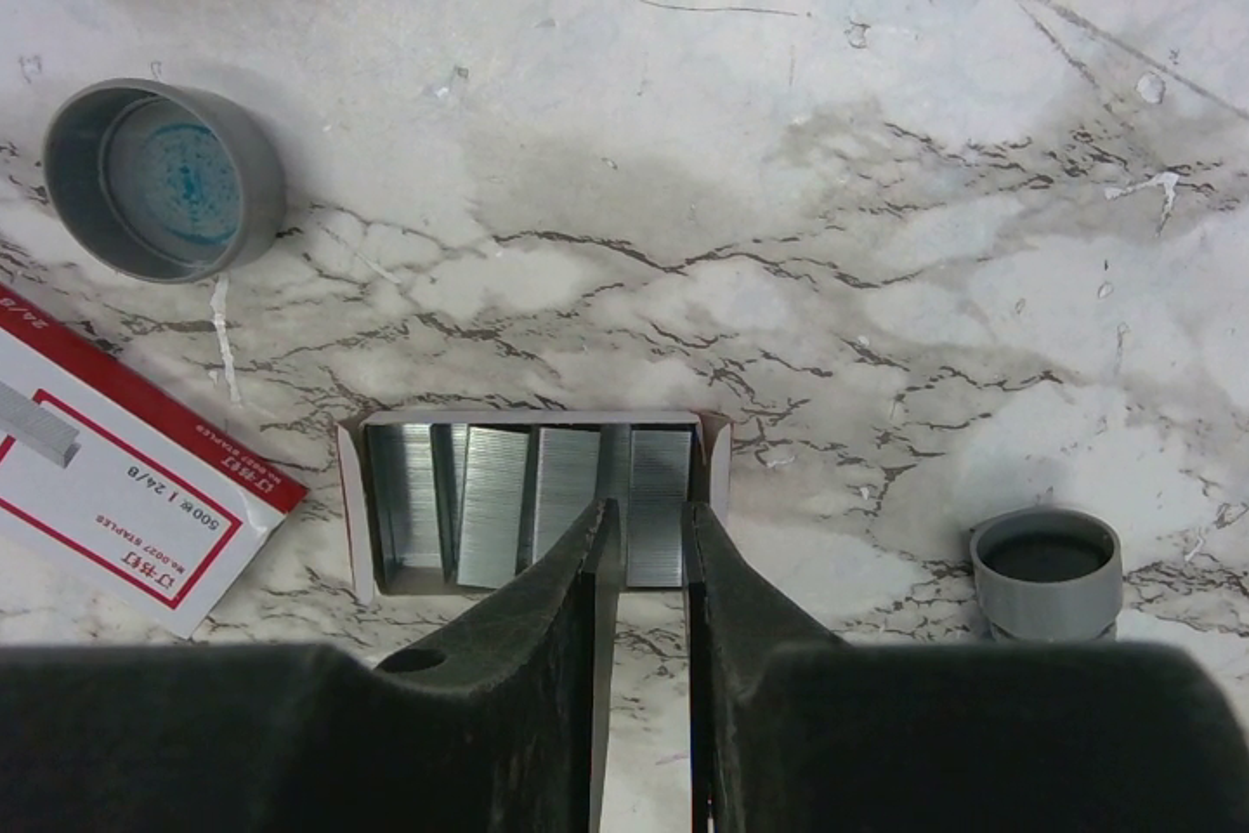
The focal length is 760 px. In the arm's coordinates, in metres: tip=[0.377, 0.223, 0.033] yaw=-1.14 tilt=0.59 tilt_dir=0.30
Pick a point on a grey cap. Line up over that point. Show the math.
Grey cap: pixel (1046, 550)
Where the gripper would land: (651, 493)
Error right in the image ≈ 0.085 m
Error up in the image ≈ -0.014 m
Image right, in the arm's axes = (cos(yaw), sin(yaw)) = (cos(-1.14), sin(-1.14)) = (0.418, -0.909)
Image up, in the arm's axes = (-sin(yaw), cos(yaw)) = (0.909, 0.418)
Move = error right · image right + error up · image up = 0.085 · (0.418, -0.909) + (-0.014) · (0.909, 0.418) = (0.023, -0.083) m
Goal = tip + move = (0.377, 0.223) + (0.023, -0.083) = (0.400, 0.140) m
Distance to move = √(0.023² + (-0.083)²) = 0.086 m
Lined up already (within 0.02 m)? 0.086 ≥ 0.02, so no
